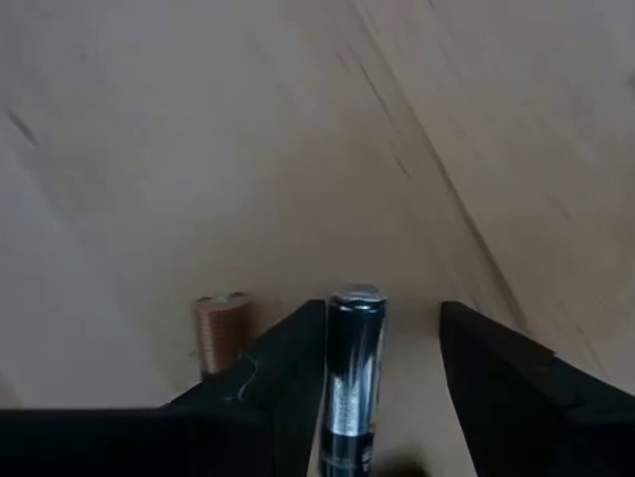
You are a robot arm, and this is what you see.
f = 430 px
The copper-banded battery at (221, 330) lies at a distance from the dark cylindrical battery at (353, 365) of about 34 mm.
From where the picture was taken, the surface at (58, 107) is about 107 mm away.
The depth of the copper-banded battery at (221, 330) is 106 mm.
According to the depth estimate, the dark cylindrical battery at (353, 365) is 95 mm from the camera.
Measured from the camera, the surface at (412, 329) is 105 mm away.
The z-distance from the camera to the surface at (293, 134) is 101 mm.
